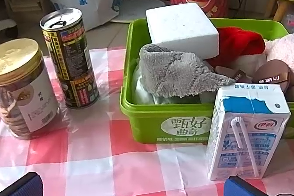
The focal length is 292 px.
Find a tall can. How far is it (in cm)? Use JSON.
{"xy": [70, 59], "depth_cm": 34.6}
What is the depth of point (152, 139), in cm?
33.7
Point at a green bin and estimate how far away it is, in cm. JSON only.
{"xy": [144, 117], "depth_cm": 31.1}
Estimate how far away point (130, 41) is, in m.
0.39
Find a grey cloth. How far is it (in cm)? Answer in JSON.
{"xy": [175, 75], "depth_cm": 26.6}
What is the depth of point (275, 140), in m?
0.25
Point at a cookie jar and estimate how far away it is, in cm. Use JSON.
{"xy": [19, 90], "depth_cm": 31.6}
